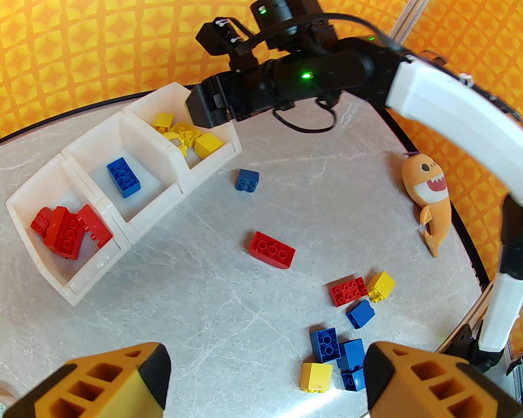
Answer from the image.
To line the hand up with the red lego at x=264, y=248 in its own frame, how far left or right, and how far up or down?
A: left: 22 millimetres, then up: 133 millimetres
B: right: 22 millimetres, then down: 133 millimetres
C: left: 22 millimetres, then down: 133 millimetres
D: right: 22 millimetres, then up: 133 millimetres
B
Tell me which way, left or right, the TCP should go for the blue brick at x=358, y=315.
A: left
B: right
B
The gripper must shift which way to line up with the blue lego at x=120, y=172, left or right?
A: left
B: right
A
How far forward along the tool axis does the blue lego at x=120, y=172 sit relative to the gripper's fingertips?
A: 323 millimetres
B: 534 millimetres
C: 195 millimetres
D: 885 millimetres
A
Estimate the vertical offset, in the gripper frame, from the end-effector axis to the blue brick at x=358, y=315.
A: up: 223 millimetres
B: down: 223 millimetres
B
